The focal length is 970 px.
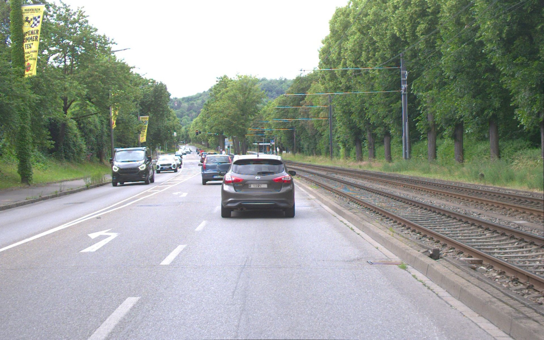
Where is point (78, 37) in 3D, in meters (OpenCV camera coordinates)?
(-14.10, -9.41, 71.33)

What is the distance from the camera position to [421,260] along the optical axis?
13.1m

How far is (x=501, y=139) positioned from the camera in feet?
167

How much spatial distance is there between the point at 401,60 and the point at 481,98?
2277 centimetres

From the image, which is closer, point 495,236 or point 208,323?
point 208,323

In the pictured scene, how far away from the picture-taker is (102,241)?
1700cm

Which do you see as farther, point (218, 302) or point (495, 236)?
point (495, 236)

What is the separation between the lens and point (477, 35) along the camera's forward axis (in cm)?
5014

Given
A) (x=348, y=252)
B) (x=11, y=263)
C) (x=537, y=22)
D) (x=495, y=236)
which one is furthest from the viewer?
(x=537, y=22)

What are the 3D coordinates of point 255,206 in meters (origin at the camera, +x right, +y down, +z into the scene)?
(-0.33, 0.90, 22.23)

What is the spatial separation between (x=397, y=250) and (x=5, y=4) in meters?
36.8

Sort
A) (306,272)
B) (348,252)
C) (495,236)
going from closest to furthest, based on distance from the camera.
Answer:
(306,272), (348,252), (495,236)

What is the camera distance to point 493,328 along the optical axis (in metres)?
8.54

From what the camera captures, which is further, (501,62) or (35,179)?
(35,179)

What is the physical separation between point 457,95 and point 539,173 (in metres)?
18.1

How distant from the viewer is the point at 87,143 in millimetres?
76426

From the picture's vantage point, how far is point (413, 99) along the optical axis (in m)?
70.6

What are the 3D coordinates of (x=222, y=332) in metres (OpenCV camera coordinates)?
(-0.40, 1.39, 8.19)

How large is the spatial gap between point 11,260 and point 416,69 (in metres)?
64.9

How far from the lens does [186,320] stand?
8803 millimetres

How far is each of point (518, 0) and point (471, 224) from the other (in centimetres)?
2184

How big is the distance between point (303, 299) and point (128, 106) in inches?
2642

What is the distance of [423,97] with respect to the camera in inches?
2936
